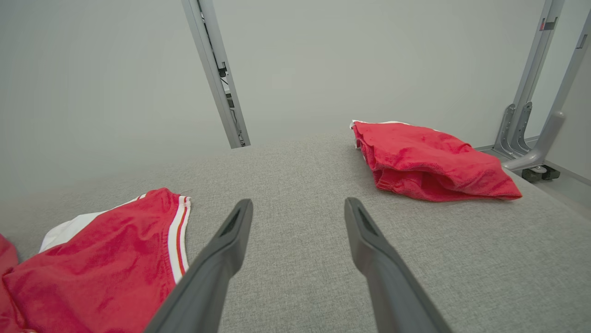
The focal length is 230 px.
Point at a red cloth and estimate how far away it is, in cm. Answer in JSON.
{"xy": [427, 167], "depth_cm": 22.3}
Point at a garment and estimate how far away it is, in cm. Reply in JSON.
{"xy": [93, 286], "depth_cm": 18.0}
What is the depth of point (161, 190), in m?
0.29
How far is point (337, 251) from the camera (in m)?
0.20
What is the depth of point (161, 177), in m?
0.38
